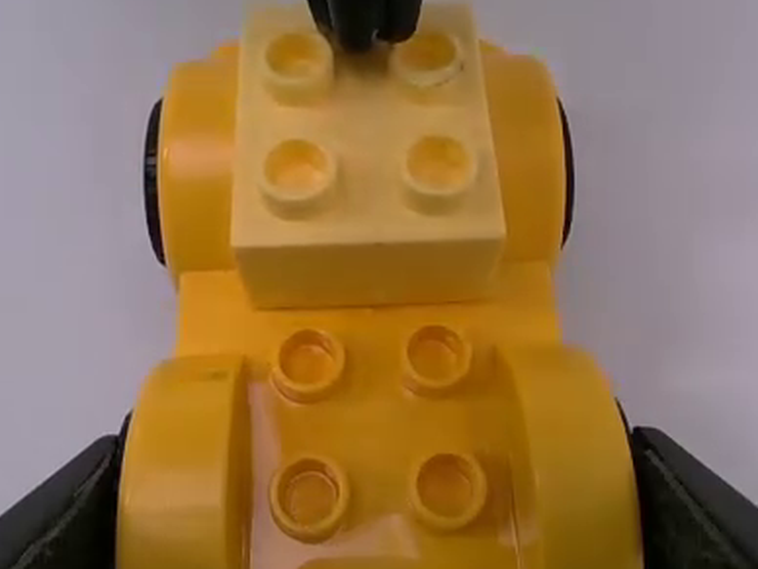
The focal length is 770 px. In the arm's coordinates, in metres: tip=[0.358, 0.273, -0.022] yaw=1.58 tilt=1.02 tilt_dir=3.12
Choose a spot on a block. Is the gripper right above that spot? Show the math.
Block: at (366, 272)
Spot straight below the gripper: (383, 477)
Error right in the image ≈ -0.003 m
Error up in the image ≈ 0.020 m
Image right, in the arm's axes = (cos(yaw), sin(yaw)) = (cos(1.58), sin(1.58)) = (-0.009, 1.000)
Image up, in the arm's axes = (-sin(yaw), cos(yaw)) = (-1.000, -0.009)
Move = error right × image right + error up × image up = -0.003 × (-0.009, 1.000) + 0.020 × (-1.000, -0.009) = (-0.020, -0.003) m
Goal = tip + move = (0.358, 0.273) + (-0.020, -0.003) = (0.338, 0.270) m
Length of the move = √((-0.020)² + (-0.003)²) = 0.02022 m
Lined up (within 0.02 m)? 0.02022 ≥ 0.02, so no
